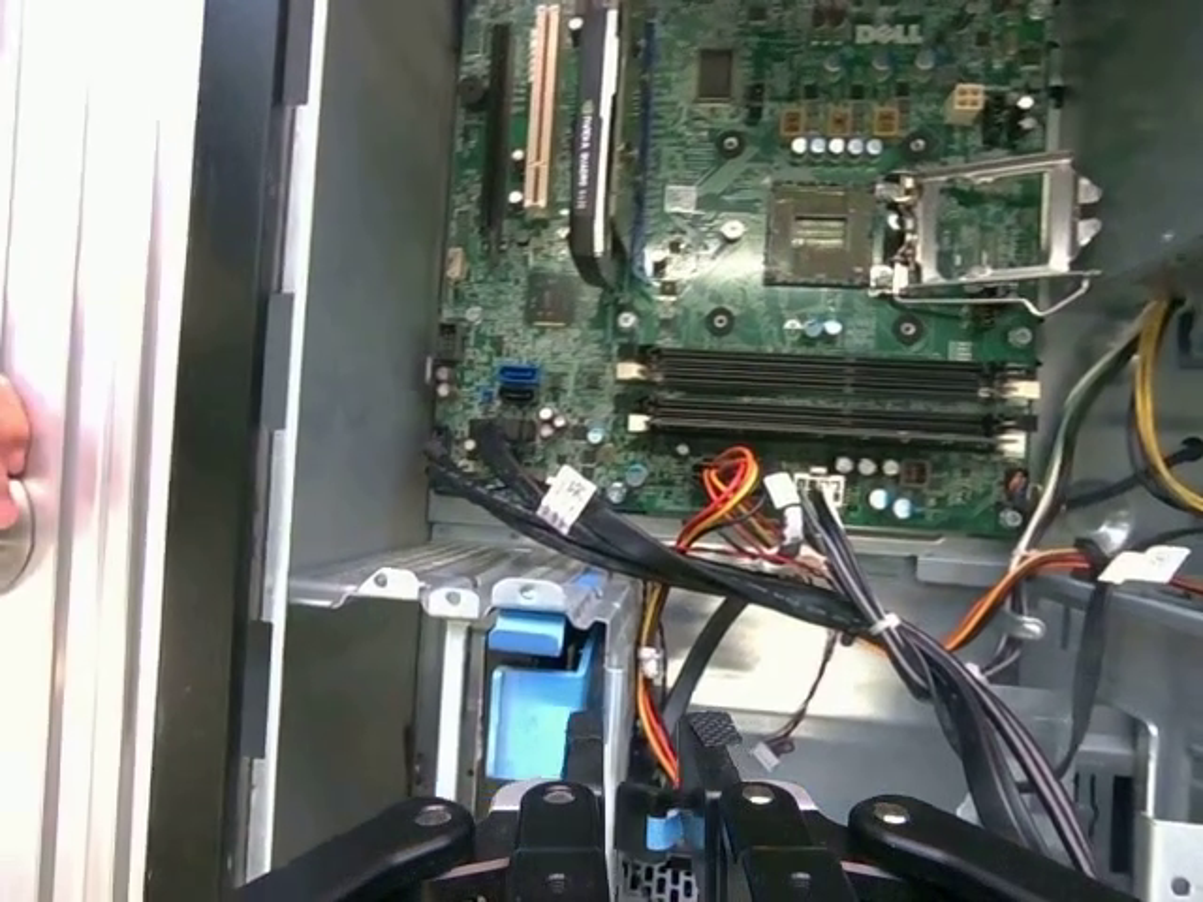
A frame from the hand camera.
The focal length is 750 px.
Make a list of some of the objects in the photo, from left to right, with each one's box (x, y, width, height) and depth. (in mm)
black cable bundle: [429, 427, 663, 447]; 214 mm
green computer motherboard: [434, 0, 619, 536]; 313 mm
blue plastic latch: [485, 637, 113, 143]; 174 mm
blue plastic latch: [487, 611, 79, 47]; 171 mm
orange and yellow wire: [637, 445, 122, 340]; 272 mm
metal CPU socket bracket: [872, 152, 229, 147]; 296 mm
orange and yellow wire: [944, 549, 259, 103]; 268 mm

